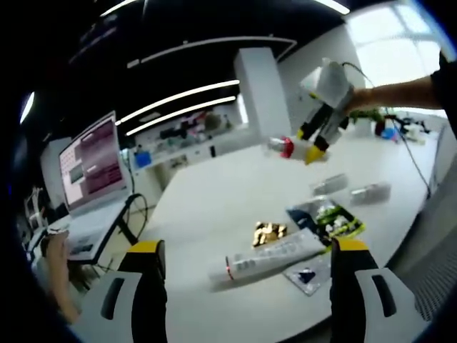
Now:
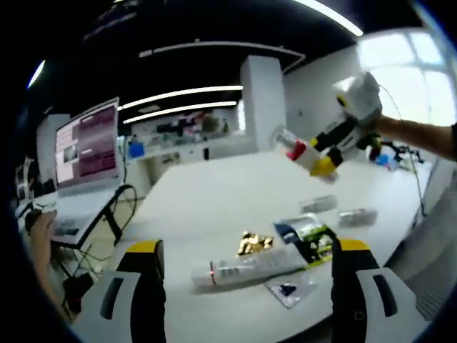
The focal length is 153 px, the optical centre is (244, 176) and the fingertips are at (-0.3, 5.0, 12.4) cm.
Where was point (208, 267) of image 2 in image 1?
[224, 263]
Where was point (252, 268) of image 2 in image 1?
[268, 258]
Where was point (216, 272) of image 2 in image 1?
[232, 267]
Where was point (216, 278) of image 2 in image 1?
[233, 273]
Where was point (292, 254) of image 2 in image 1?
[307, 239]
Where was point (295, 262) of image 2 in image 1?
[312, 247]
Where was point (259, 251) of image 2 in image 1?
[274, 241]
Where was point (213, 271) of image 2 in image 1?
[229, 266]
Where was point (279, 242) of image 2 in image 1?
[293, 228]
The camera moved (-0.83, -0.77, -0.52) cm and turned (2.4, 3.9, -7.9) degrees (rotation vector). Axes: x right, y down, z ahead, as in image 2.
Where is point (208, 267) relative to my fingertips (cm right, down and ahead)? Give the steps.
Match in image 1: (224, 263)
Lens distortion: too large to triangulate
Estimated depth ~ 20.1 cm
Right of the camera ~ -5.4 cm
Down from the camera ~ 14.1 cm
Offset = (right, down, depth) - fingertips = (-5.4, 14.1, 20.1) - (-0.3, 5.0, 12.4) = (-5.1, 9.1, 7.7) cm
Between the fingers? no
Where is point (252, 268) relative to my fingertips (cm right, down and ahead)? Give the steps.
Match in image 1: (268, 258)
Lens distortion: too large to triangulate
Estimated depth ~ 20.1 cm
Right of the camera ~ 1.3 cm
Down from the camera ~ 13.9 cm
Offset = (right, down, depth) - fingertips = (1.3, 13.9, 20.1) - (-0.3, 5.0, 12.4) = (1.6, 8.9, 7.7) cm
Between the fingers? no
